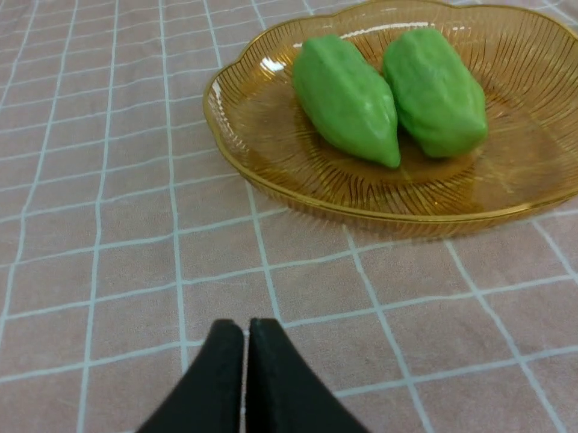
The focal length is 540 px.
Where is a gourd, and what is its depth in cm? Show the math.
Pixel: (341, 88)
Endpoints: (318, 132), (381, 78)
Apparent size = √((381 - 318)² + (132 - 78)²) = 83 px
True size ≈ 4.6 cm
Depth = focal length × true size / apparent size = 540 × 4.6 / 83 = 29.9 cm
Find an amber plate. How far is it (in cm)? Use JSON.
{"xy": [544, 73], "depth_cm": 33.7}
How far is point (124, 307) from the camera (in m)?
0.27
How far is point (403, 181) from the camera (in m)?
0.30
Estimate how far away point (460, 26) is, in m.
0.37
